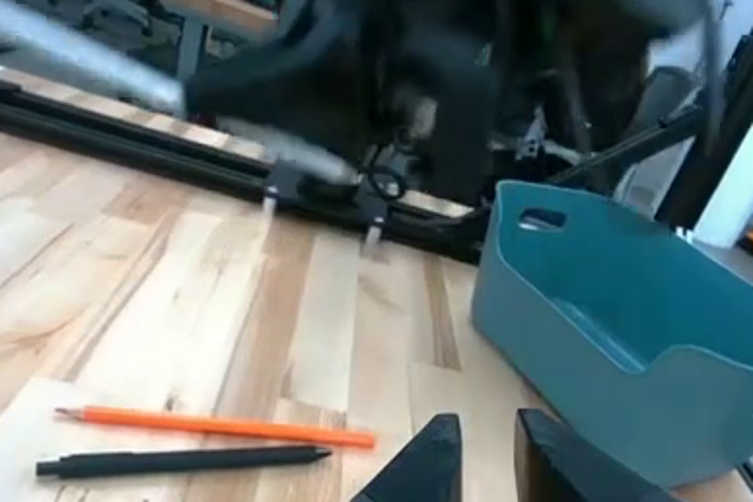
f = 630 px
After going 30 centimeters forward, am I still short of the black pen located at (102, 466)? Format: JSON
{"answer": false}
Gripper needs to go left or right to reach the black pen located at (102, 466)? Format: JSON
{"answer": "left"}
